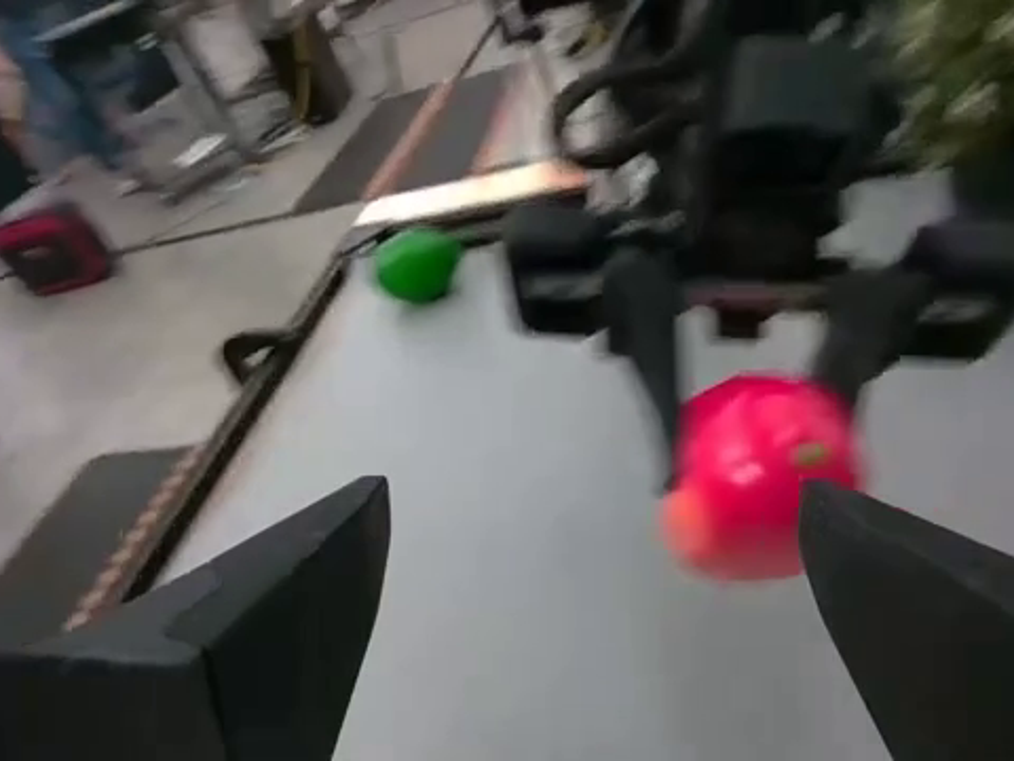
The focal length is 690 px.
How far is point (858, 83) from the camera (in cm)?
20.3
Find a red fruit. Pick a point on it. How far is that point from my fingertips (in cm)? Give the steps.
Where the fingertips would meet: at (598, 508), depth ~ 11.0 cm
Red fruit: at (761, 476), depth ~ 19.2 cm
Ahead = object depth - fingertip depth = 19.2 - 11.0 = 8.2 cm
Right of the fingertips ~ 5.3 cm
Down from the fingertips ~ 0.6 cm
Total distance = sqrt(ahead**2 + right**2 + down**2) = sqrt(8.2**2 + 5.3**2 + 0.6**2) = 9.8 cm
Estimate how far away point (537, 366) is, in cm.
54.4
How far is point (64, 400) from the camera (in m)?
2.877
